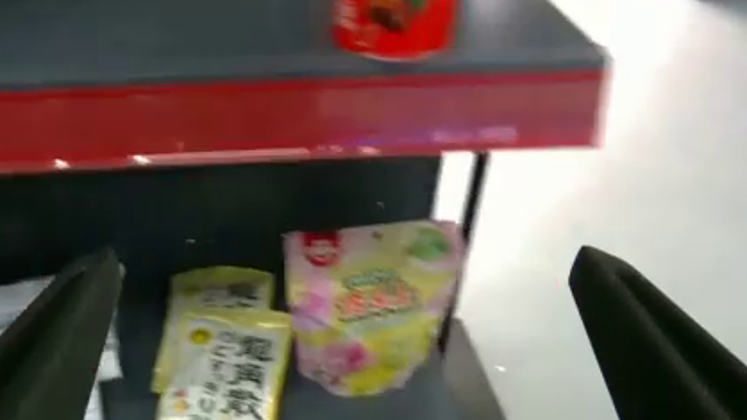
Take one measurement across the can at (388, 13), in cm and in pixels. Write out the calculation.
Physical size ≈ 6.2 cm
Edge pixels: (335, 13), (456, 13)
Size in pixels = 456 - 335 = 121 px
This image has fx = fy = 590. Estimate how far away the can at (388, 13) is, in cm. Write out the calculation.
Distance from the camera = focal length · physical size / size in pixels = 590 · 6.2 / 121 = 30.2 cm
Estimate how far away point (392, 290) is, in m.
0.581
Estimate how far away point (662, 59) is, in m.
2.385
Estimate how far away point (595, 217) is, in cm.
175.2
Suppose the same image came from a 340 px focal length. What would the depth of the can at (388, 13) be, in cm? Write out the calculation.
Distance from the camera = focal length · physical size / size in pixels = 340 · 6.2 / 121 = 17.4 cm
